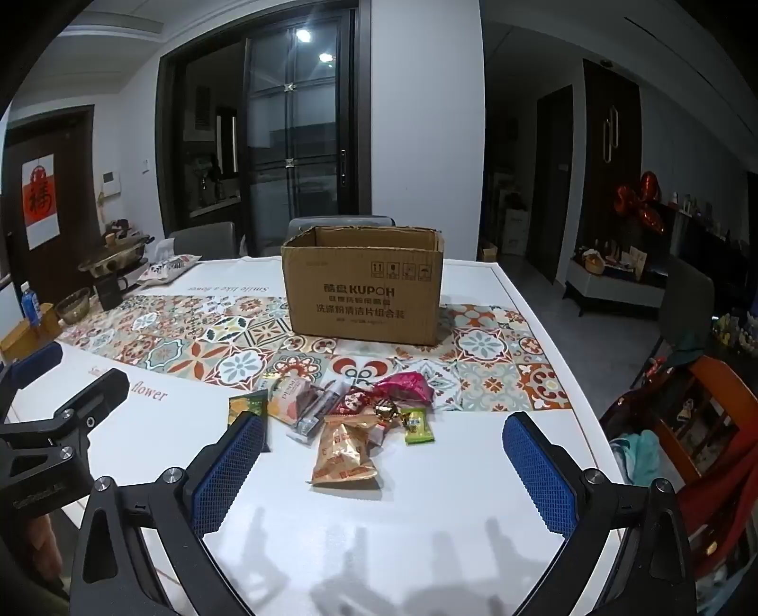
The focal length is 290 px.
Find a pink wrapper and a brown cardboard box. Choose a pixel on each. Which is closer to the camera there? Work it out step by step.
Pink wrapper: at (403, 385), depth: about 32.5 cm
Brown cardboard box: at (364, 283), depth: about 40.6 cm
Depths: 32.5 < 40.6
Closer to the camera: pink wrapper
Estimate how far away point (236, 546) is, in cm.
18.1
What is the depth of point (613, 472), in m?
0.219
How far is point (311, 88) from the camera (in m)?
1.243
